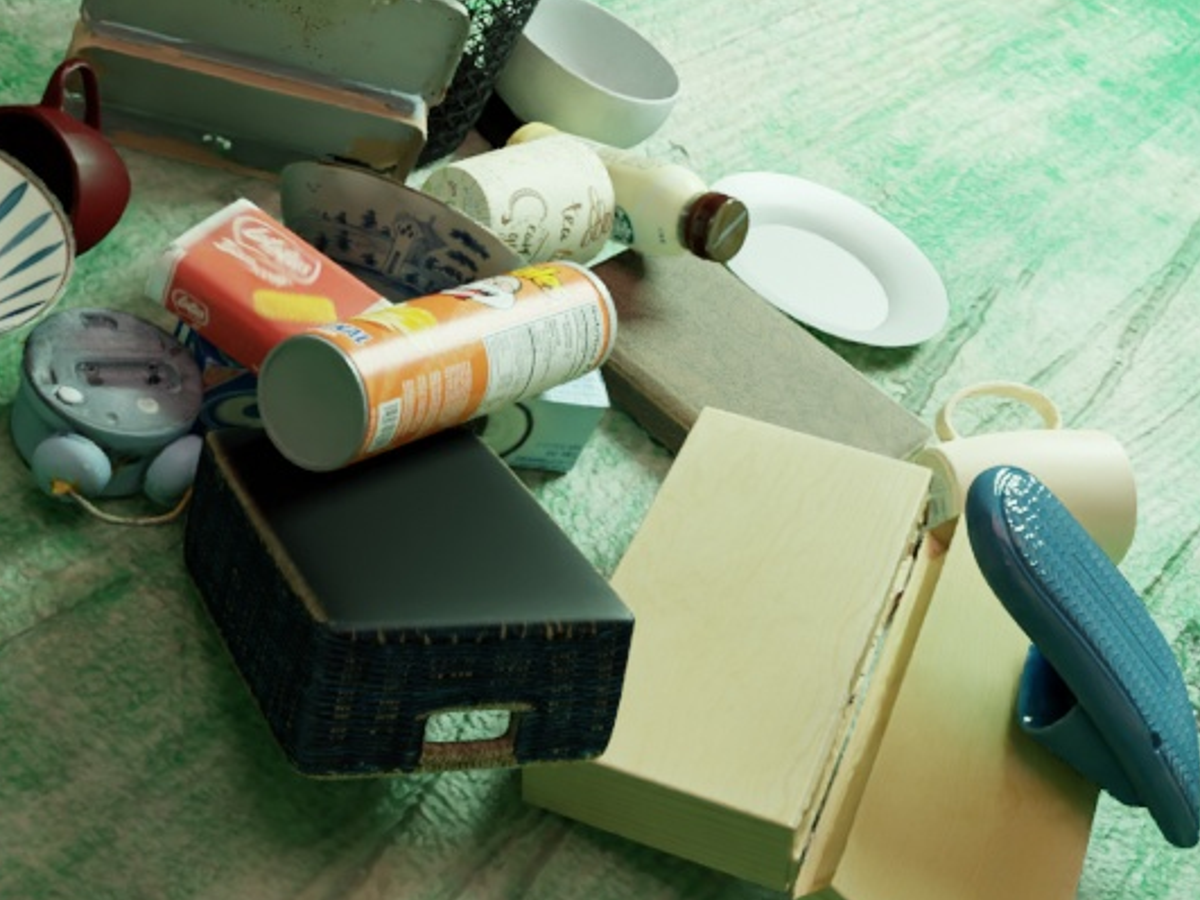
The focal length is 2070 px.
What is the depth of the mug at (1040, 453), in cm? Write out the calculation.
Edge pixels: (921, 457), (1129, 458)
Actual size across the view ≈ 11.7 cm
Size in the image = √((1129 - 921)² + (458 - 457)²) = 208 px
Distance = focal length · actual size / size in the image = 2070 · 11.7 / 208 = 116.4 cm
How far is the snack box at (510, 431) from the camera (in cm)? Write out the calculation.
Edge pixels: (201, 382), (599, 426)
Actual size across the view ≈ 20.8 cm
Size in the image = √((599 - 201)² + (426 - 382)²) = 400 px
Distance = focal length · actual size / size in the image = 2070 · 20.8 / 400 = 107.6 cm
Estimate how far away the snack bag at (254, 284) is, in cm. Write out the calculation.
Edge pixels: (152, 278), (383, 305)
Actual size across the view ≈ 11.4 cm
Size in the image = √((383 - 152)² + (305 - 278)²) = 233 px
Distance = focal length · actual size / size in the image = 2070 · 11.4 / 233 = 101.3 cm
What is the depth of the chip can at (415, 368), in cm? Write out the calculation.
Edge pixels: (261, 420), (611, 296)
Actual size across the view ≈ 17.7 cm
Size in the image = √((611 - 261)² + (420 - 296)²) = 371 px
Distance = focal length · actual size / size in the image = 2070 · 17.7 / 371 = 98.8 cm
